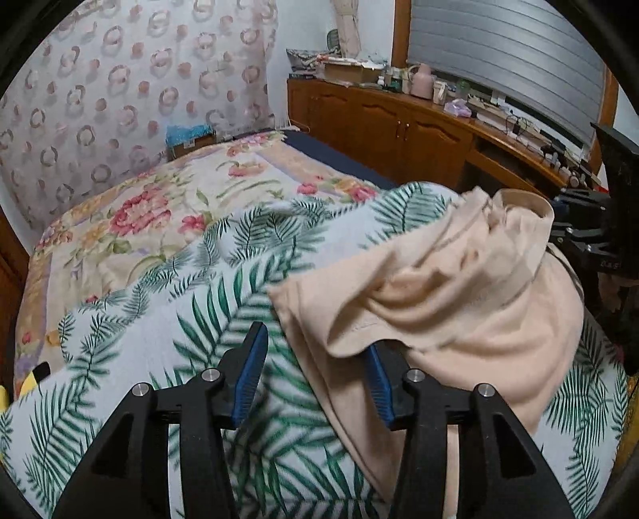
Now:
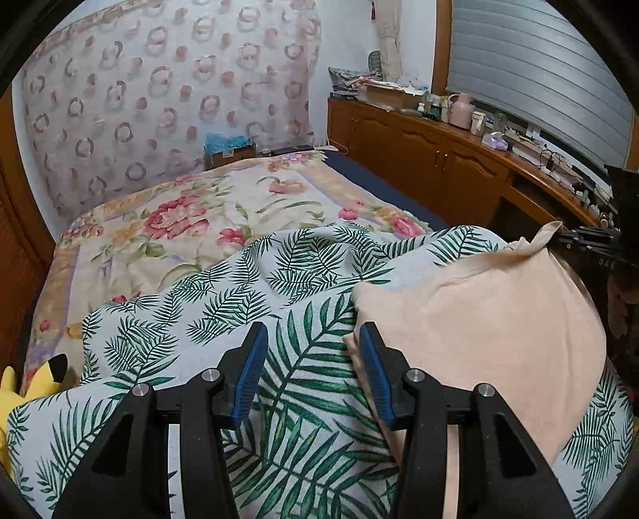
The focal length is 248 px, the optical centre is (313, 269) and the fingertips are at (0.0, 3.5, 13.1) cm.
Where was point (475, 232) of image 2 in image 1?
[425, 187]
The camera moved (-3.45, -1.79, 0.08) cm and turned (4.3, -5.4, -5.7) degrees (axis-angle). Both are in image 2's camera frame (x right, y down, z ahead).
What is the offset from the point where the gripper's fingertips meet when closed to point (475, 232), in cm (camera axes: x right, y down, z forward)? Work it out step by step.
In image 1: (425, 187)
Lens distortion: too large to triangulate
Depth ≈ 27.2 cm
Right of the camera ≈ 21.3 cm
Down from the camera ≈ -4.9 cm
From the fingertips = (right, down, depth) - fingertips = (21.3, -4.9, 27.2) - (0.0, 3.5, 13.1) = (21.3, -8.4, 14.1) cm
Is that point where the fingertips would close? no
